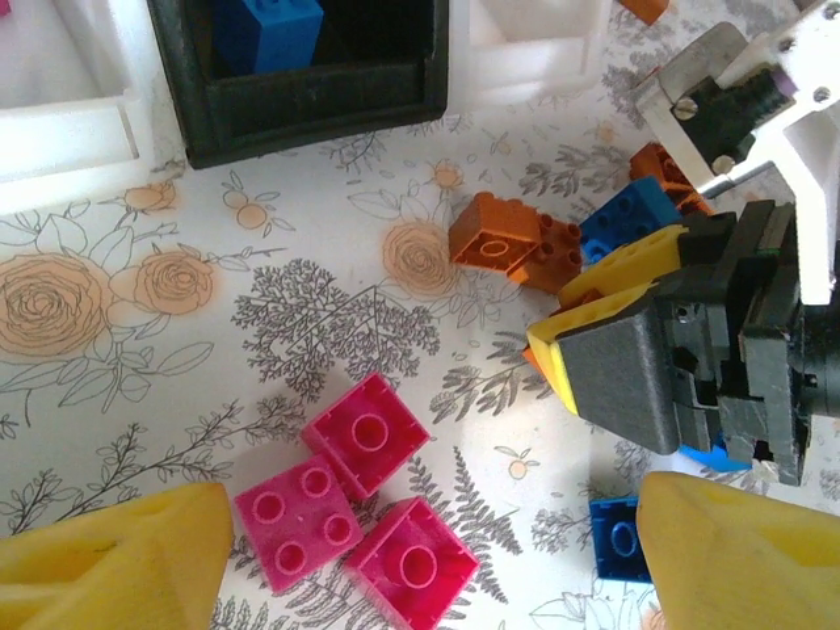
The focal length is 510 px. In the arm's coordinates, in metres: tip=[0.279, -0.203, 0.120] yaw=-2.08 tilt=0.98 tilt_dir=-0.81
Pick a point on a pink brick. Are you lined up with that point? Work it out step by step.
Pink brick: pixel (369, 433)
Where the gripper would land if lowered vertically: (330, 533)
Error right in the image ≈ 0.011 m
Error up in the image ≈ 0.033 m
Image right, in the arm's axes = (cos(yaw), sin(yaw)) = (cos(-2.08), sin(-2.08)) = (-0.487, -0.873)
Image up, in the arm's axes = (-sin(yaw), cos(yaw)) = (0.873, -0.487)
Move = error right * image right + error up * image up = 0.011 * (-0.487, -0.873) + 0.033 * (0.873, -0.487) = (0.023, -0.026) m
Target = tip + move = (0.279, -0.203) + (0.023, -0.026) = (0.302, -0.229) m
Length of the move = sqrt(0.023^2 + (-0.026)^2) = 0.035 m
Lined up (within 0.02 m)? 0.035 >= 0.02, so no
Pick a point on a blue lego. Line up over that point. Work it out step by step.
Blue lego: pixel (260, 36)
Where the gripper would land if lowered vertically: (330, 533)
Error right in the image ≈ -0.049 m
Error up in the image ≈ 0.182 m
Image right, in the arm's axes = (cos(yaw), sin(yaw)) = (cos(-2.08), sin(-2.08)) = (-0.487, -0.873)
Image up, in the arm's axes = (-sin(yaw), cos(yaw)) = (0.873, -0.487)
Move = error right * image right + error up * image up = -0.049 * (-0.487, -0.873) + 0.182 * (0.873, -0.487) = (0.183, -0.046) m
Target = tip + move = (0.279, -0.203) + (0.183, -0.046) = (0.462, -0.249) m
Length of the move = sqrt(0.183^2 + (-0.046)^2) = 0.189 m
Lined up before moving (within 0.02 m)? 0.189 >= 0.02, so no
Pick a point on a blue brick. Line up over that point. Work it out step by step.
Blue brick: pixel (620, 558)
Where the gripper would land if lowered vertically: (330, 533)
Error right in the image ≈ 0.124 m
Error up in the image ≈ -0.007 m
Image right, in the arm's axes = (cos(yaw), sin(yaw)) = (cos(-2.08), sin(-2.08)) = (-0.487, -0.873)
Image up, in the arm's axes = (-sin(yaw), cos(yaw)) = (0.873, -0.487)
Move = error right * image right + error up * image up = 0.124 * (-0.487, -0.873) + (-0.007) * (0.873, -0.487) = (-0.066, -0.105) m
Target = tip + move = (0.279, -0.203) + (-0.066, -0.105) = (0.213, -0.308) m
Length of the move = sqrt((-0.066)^2 + (-0.105)^2) = 0.124 m
Lined up before moving (within 0.02 m)? 0.124 >= 0.02, so no
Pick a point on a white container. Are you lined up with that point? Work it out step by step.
White container: pixel (517, 51)
Where the gripper would land if lowered vertically: (330, 533)
Error right in the image ≈ 0.071 m
Error up in the image ≈ 0.224 m
Image right, in the arm's axes = (cos(yaw), sin(yaw)) = (cos(-2.08), sin(-2.08)) = (-0.487, -0.873)
Image up, in the arm's axes = (-sin(yaw), cos(yaw)) = (0.873, -0.487)
Move = error right * image right + error up * image up = 0.071 * (-0.487, -0.873) + 0.224 * (0.873, -0.487) = (0.161, -0.171) m
Target = tip + move = (0.279, -0.203) + (0.161, -0.171) = (0.440, -0.374) m
Length of the move = sqrt(0.161^2 + (-0.171)^2) = 0.235 m
Lined up (within 0.02 m)? 0.235 >= 0.02, so no
